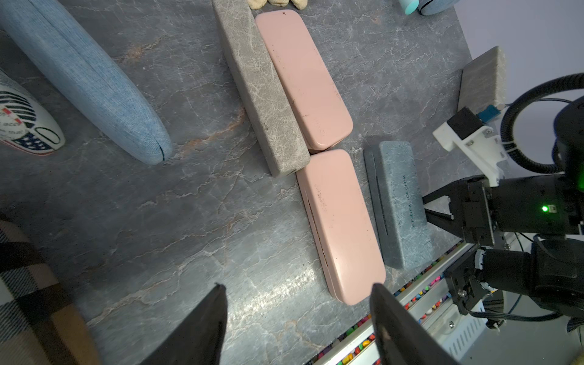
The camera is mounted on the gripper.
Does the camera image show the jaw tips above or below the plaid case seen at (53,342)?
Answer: above
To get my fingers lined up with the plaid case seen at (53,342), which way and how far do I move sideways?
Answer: 14.4 cm to the left
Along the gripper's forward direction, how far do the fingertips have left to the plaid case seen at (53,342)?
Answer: 0.6 cm
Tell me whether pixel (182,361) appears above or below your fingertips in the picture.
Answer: below
